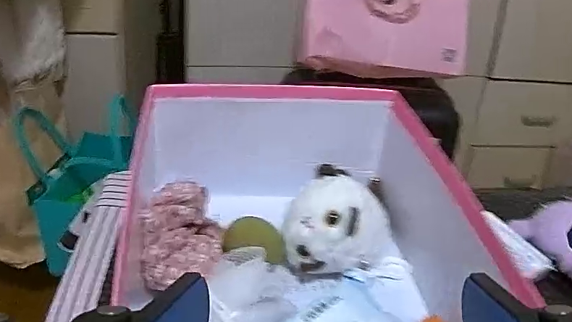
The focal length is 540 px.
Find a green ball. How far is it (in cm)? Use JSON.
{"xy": [248, 230], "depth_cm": 37.1}
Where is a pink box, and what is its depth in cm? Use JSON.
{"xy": [252, 145], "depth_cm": 45.2}
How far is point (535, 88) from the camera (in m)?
1.296
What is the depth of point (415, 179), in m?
0.409
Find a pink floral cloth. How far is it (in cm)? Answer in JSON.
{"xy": [184, 240], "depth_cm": 35.0}
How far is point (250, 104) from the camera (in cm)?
43.3
